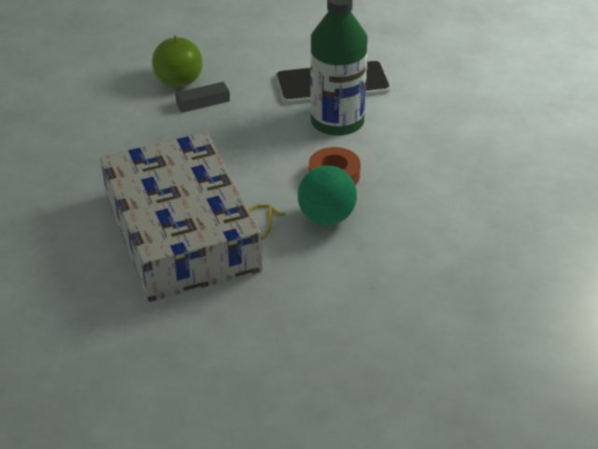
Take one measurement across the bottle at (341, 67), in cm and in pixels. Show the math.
Actual span: about 6.6 cm
Edges: (310, 67), (365, 67)
Span in the image = 365 - 310 = 55 px
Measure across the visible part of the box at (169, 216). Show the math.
Actual span: about 13.7 cm
Edges: (120, 230), (241, 197)
Span in the image = sqrt((241 - 120)^2 + (230 - 197)^2) = 125 px
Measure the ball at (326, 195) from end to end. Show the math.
Actual span: about 6.5 cm
Edges: (297, 195), (356, 195)
Span in the image = 356 - 297 = 59 px
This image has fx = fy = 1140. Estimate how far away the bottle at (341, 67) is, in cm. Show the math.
Depth = focal length * actual span / span in the image = 1140 * 6.6 / 55 = 136.8 cm
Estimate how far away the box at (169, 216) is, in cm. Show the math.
Depth = focal length * actual span / span in the image = 1140 * 13.7 / 125 = 124.9 cm
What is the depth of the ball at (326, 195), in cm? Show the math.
Depth = focal length * actual span / span in the image = 1140 * 6.5 / 59 = 125.6 cm
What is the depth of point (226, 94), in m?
1.457
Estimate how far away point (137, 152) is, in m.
1.297
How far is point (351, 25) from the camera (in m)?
1.330
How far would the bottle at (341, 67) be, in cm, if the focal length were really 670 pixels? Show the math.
Depth = focal length * actual span / span in the image = 670 * 6.6 / 55 = 80.4 cm
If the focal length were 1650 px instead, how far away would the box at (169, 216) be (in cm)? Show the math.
Depth = focal length * actual span / span in the image = 1650 * 13.7 / 125 = 180.8 cm
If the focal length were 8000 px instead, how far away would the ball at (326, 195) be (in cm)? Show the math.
Depth = focal length * actual span / span in the image = 8000 * 6.5 / 59 = 881.4 cm
